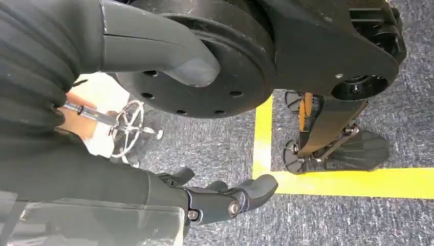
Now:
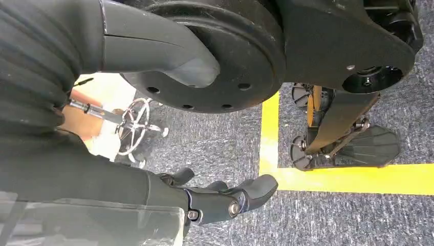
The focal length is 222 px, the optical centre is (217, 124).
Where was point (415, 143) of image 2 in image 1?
[403, 148]
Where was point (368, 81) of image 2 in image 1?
[356, 89]
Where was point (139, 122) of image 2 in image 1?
[133, 125]
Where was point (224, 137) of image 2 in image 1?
[218, 140]
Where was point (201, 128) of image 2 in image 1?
[195, 131]
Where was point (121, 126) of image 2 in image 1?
[115, 128]
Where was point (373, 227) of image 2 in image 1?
[363, 230]
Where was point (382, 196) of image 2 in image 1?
[371, 199]
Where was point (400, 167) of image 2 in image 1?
[388, 171]
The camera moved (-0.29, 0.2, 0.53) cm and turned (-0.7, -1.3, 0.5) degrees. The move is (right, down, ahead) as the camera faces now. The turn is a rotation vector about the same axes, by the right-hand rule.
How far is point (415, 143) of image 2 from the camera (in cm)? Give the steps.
Same point in image 1: (403, 148)
Lens distortion: small
Corrected for the turn = (403, 148) rotated by (0.7, 1.3, -0.5) degrees = (412, 144)
Parallax in x = 412 - 415 = -3 px, too small to triangulate
Depth by eye: about 48.2 cm
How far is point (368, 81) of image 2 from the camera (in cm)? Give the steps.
Same point in image 1: (356, 89)
Lens distortion: small
Corrected for the turn = (356, 89) rotated by (0.7, 1.3, -0.5) degrees = (363, 84)
Parallax in x = 363 - 368 = -5 px, too small to triangulate
Depth by eye: about 23.3 cm
